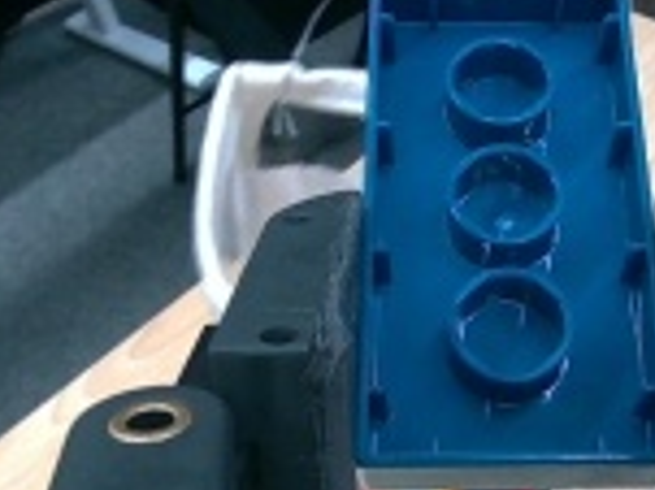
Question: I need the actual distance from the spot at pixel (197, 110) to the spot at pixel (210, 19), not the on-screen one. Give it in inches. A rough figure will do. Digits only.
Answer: 29

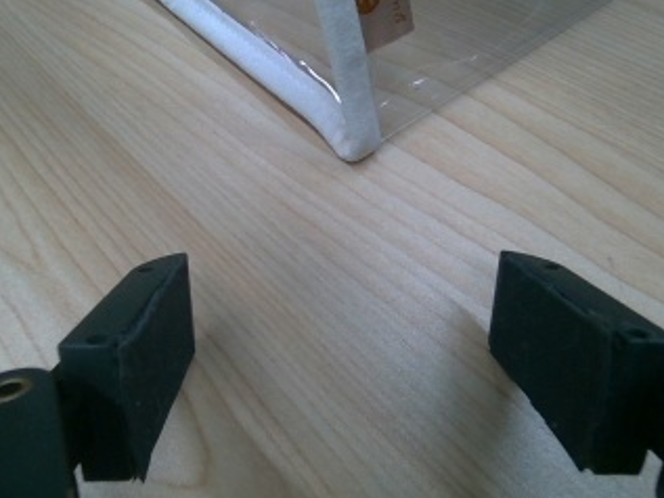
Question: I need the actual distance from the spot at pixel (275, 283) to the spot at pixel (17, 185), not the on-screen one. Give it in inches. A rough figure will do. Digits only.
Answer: 3

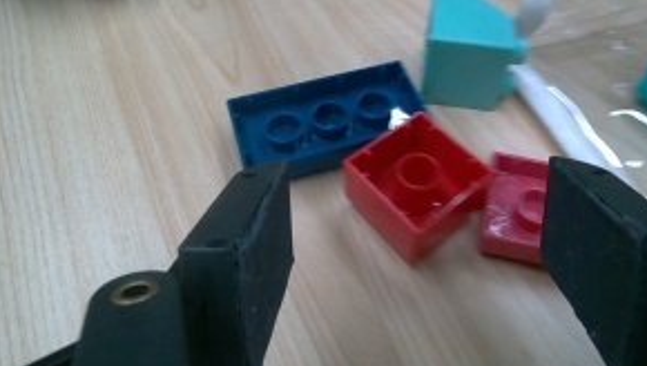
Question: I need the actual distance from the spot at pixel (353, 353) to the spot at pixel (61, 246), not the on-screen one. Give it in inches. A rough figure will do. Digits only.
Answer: 4

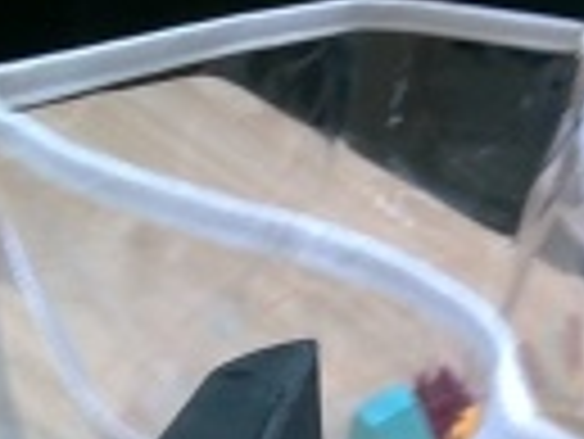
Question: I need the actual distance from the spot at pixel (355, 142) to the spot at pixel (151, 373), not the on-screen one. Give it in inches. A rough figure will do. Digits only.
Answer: 6

